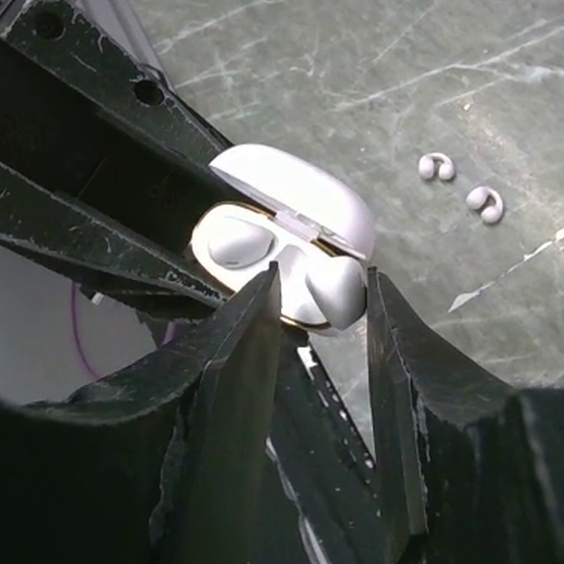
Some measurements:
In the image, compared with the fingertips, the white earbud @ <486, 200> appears higher.
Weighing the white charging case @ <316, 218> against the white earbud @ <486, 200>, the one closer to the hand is the white charging case.
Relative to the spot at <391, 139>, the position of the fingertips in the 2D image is lower.
